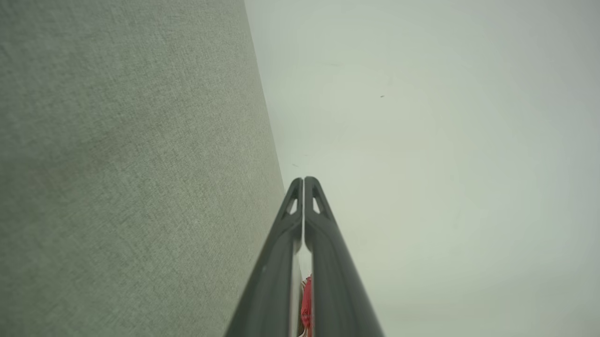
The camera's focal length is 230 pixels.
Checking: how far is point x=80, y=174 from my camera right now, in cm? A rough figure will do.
Estimated at 13 cm.
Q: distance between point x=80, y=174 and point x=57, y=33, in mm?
Looks like 78 mm.
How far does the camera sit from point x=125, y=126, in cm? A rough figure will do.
Its depth is about 15 cm.
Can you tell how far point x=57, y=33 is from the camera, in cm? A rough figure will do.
Looks like 11 cm.
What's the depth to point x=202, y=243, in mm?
It's 226 mm away.
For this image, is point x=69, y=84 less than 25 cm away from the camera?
Yes
